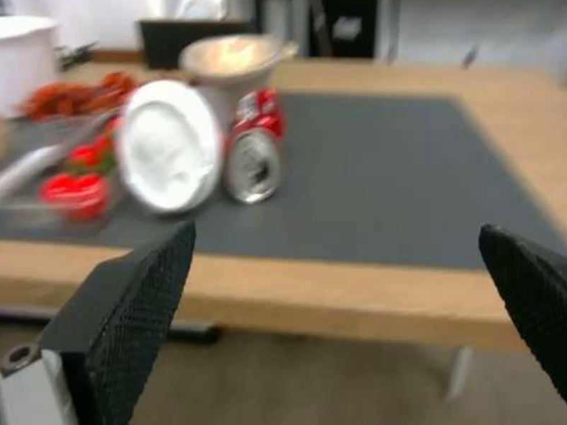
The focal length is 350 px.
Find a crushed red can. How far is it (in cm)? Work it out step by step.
Pixel: (254, 142)
Endpoints: (226, 143), (280, 148)
Size in the image = √((280 - 226)² + (148 - 143)²) = 54 px
Physical size ≈ 4.9 cm
Distance from the camera = focal length × physical size / size in the image = 350 × 4.9 / 54 = 31.8 cm
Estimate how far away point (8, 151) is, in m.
0.408
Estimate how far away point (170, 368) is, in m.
1.131
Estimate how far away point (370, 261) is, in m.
0.274
